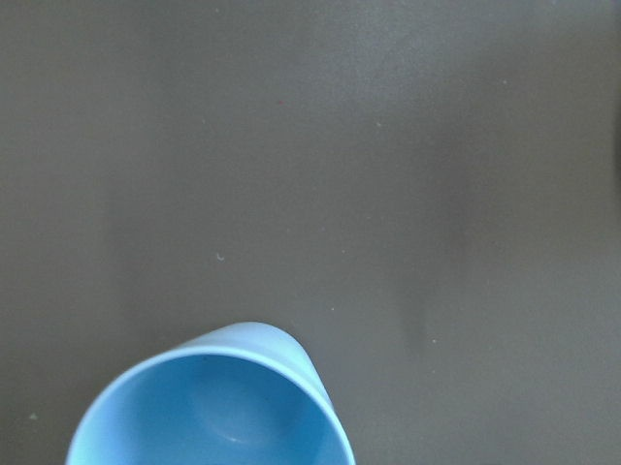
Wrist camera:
The spot at x=544, y=323 from the spot at x=100, y=349, distance (millimetres)? A rough figure will do.
Answer:
199
how far away is the spot at x=38, y=28 from the camera in this shot
I need it in millimetres. A rough figure will do.
Answer:
199
From the camera, how far is the spot at x=544, y=323 (millimetres)? A rough figure will do.
Answer:
201
Can you estimate how far the spot at x=535, y=162 is from the spot at x=204, y=284 (millimetres)? A rough figure will do.
Answer:
158
What's the 3D distance the spot at x=57, y=15 to the spot at x=38, y=28 (millimetres)? A rough figure will do.
Answer:
10
What is the depth value of the spot at x=100, y=349 (millimetres)? A rough figure will do.
Answer:
200
What is the depth value of the spot at x=204, y=284 (millimetres)? A rough figure will do.
Answer:
200
